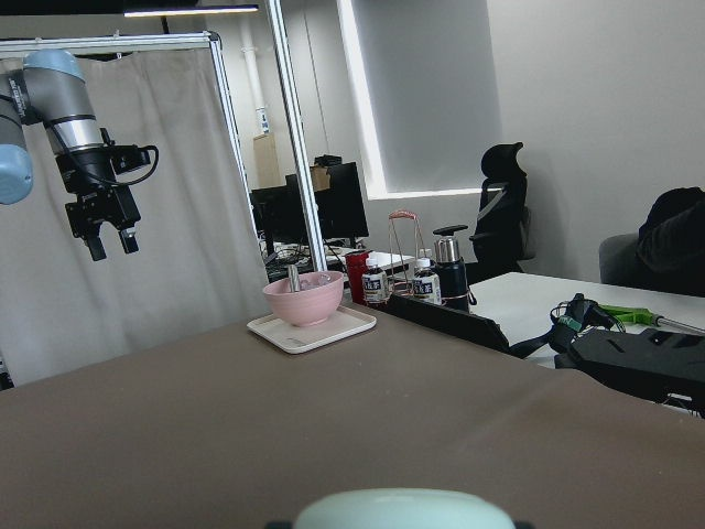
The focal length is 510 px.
The spot at pixel 522,337 is it farther from camera than the spot at pixel 664,225?
No.

Estimate the true distance between the spot at pixel 131,503 and the spot at pixel 629,62. Round it.
104 inches.

Where along the depth axis is the spot at pixel 441,241, counting from the camera? Round it.
48 inches.

